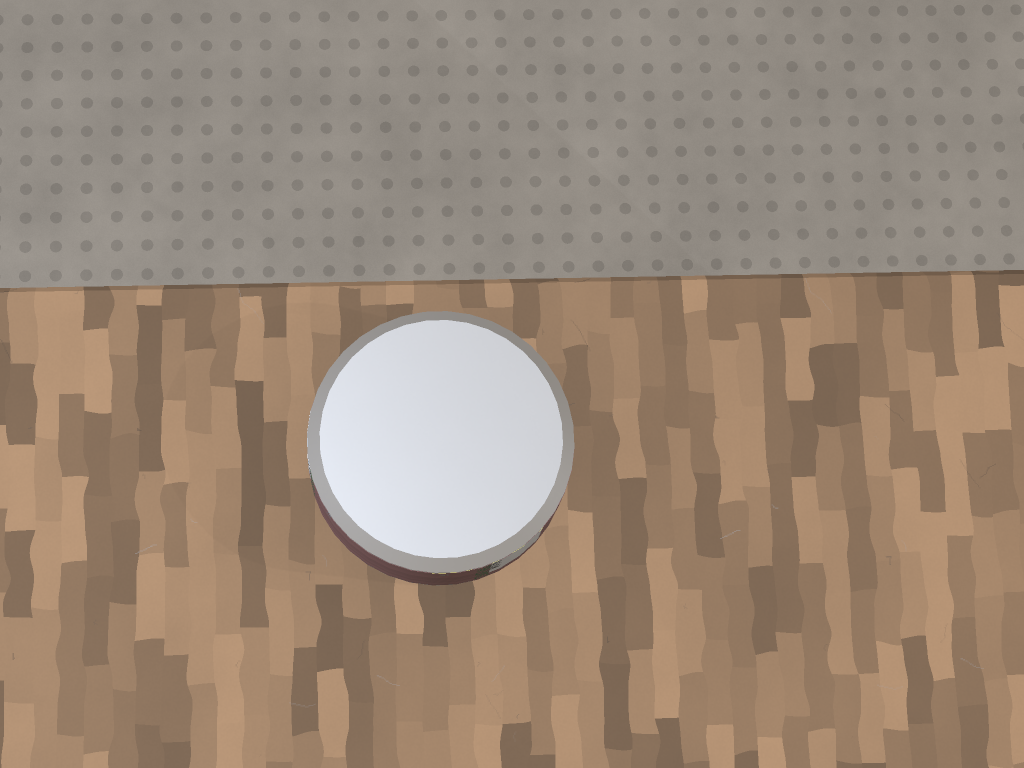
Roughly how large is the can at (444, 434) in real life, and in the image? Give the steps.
Physical size ≈ 8.7 cm
Endpoints: (377, 569), (499, 325)
Size in the image = √((499 - 377)² + (569 - 325)²) = 273 px
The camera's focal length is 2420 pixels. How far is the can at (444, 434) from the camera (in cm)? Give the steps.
Distance from the camera = focal length · physical size / size in the image = 2420 · 8.7 / 273 = 77.1 cm
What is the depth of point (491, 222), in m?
1.68
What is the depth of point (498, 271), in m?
1.67
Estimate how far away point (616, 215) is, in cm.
168.4
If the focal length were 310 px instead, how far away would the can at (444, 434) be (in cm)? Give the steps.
Distance from the camera = focal length · physical size / size in the image = 310 · 8.7 / 273 = 9.9 cm
